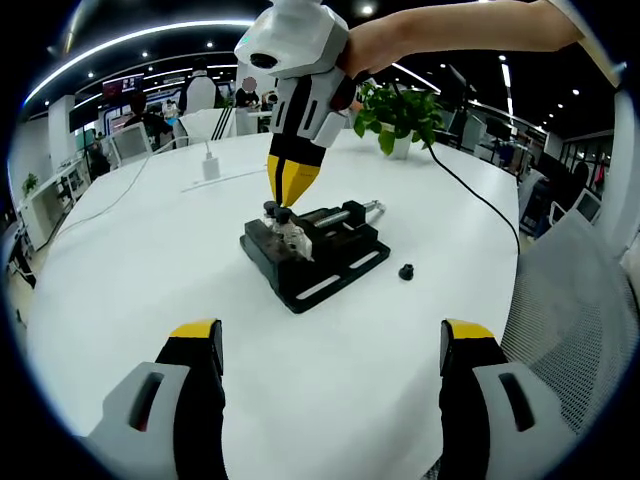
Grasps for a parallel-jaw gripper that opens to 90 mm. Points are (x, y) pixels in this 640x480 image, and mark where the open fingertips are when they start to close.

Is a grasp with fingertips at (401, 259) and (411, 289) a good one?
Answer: Yes

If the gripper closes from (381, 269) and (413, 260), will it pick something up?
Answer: No

